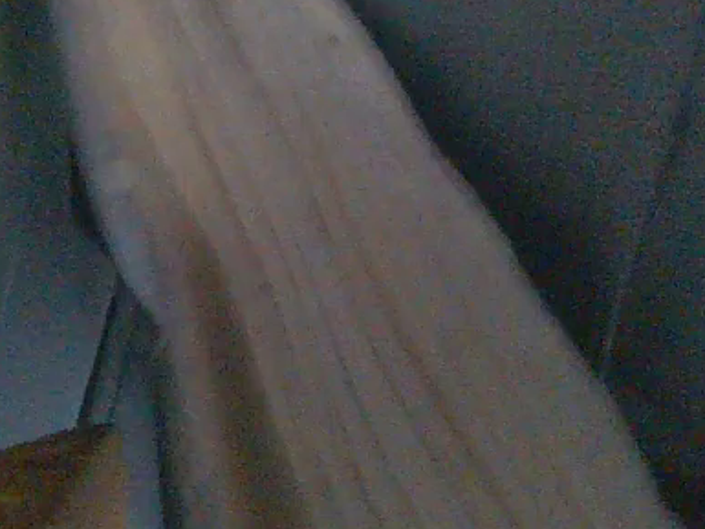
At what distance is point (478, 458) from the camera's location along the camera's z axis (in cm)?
7.0

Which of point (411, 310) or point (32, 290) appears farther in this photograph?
point (32, 290)

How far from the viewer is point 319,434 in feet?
0.24

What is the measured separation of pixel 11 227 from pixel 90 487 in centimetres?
6.5

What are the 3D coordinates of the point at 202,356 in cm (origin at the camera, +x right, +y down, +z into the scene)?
(-1.7, 1.0, 8.1)

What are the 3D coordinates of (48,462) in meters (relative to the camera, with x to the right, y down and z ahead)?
(-0.033, 0.022, 0.078)

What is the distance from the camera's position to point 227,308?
0.263 feet

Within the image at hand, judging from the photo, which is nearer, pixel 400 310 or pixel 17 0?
pixel 400 310

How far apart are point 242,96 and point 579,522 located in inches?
2.24

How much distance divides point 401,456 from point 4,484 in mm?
40

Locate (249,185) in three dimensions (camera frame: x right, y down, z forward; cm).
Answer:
(-1.2, -0.9, 8.2)

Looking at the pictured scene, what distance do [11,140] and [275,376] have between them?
83 mm

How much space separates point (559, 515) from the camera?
0.07 metres

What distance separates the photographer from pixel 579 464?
2.75 inches

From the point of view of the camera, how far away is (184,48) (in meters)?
0.09

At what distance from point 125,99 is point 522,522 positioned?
0.07m

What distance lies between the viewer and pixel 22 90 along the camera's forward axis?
128mm

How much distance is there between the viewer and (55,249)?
5.23 inches

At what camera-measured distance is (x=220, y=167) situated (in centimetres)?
8.4

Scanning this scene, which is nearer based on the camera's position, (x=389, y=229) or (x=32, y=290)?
(x=389, y=229)
